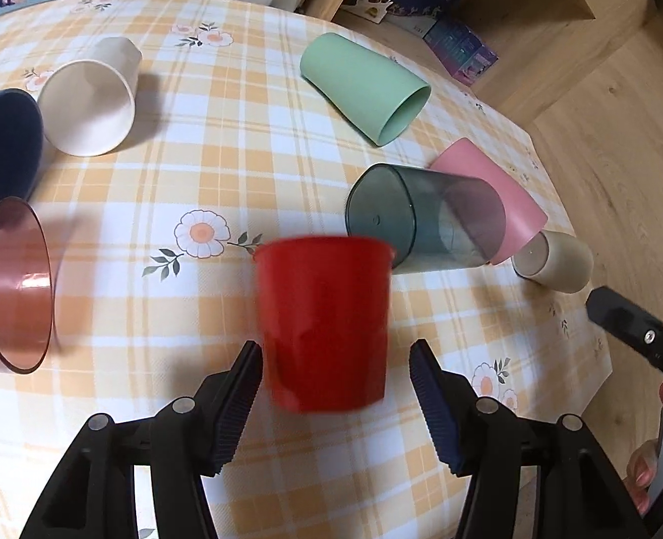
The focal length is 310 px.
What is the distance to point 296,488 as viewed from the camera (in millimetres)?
126

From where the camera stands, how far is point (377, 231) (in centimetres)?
17.2

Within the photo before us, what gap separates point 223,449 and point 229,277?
3.91 inches

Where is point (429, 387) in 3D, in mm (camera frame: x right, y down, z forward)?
(32, 39, 94)

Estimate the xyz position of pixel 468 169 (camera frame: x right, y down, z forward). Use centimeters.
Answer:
(11.4, -8.3, 23.3)

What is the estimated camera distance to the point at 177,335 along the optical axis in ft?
0.434

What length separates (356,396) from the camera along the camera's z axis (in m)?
0.108

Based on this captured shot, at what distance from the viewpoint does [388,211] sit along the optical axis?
0.534 ft

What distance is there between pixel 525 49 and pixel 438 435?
28.51 inches

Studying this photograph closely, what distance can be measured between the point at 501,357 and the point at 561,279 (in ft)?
0.401

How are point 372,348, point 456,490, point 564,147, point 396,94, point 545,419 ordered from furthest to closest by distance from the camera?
point 564,147
point 545,419
point 396,94
point 456,490
point 372,348

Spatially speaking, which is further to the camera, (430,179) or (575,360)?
(575,360)

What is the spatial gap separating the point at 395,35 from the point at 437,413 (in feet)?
2.350

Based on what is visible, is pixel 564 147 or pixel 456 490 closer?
pixel 456 490

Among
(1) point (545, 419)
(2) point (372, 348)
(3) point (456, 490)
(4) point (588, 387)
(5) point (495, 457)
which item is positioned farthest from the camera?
(4) point (588, 387)

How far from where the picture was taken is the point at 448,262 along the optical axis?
181mm

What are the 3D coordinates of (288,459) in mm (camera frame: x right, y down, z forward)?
(-21, 93, 131)

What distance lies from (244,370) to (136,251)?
91mm

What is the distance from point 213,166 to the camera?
17.6 centimetres

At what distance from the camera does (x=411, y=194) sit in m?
0.151

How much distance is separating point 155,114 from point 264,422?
0.670 feet

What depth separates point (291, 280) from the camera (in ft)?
0.372

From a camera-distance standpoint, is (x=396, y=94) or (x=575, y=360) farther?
(x=575, y=360)
